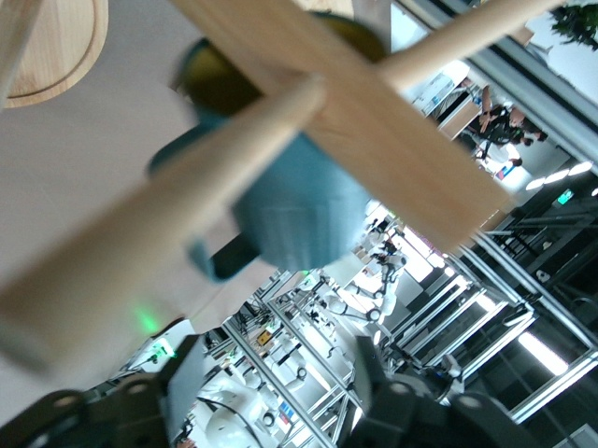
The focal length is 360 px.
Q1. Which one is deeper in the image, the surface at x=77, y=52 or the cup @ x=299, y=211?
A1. surface at x=77, y=52

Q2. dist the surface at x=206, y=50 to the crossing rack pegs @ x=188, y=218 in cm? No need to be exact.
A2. 6

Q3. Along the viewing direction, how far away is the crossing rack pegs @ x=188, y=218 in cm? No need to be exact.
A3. 8

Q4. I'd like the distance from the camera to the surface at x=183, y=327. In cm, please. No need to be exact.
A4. 120

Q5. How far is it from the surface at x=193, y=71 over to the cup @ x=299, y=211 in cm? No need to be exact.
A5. 6

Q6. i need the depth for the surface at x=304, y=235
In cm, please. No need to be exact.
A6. 16

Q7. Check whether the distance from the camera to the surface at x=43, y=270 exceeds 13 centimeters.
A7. nope

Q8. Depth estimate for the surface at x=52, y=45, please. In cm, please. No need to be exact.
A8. 27

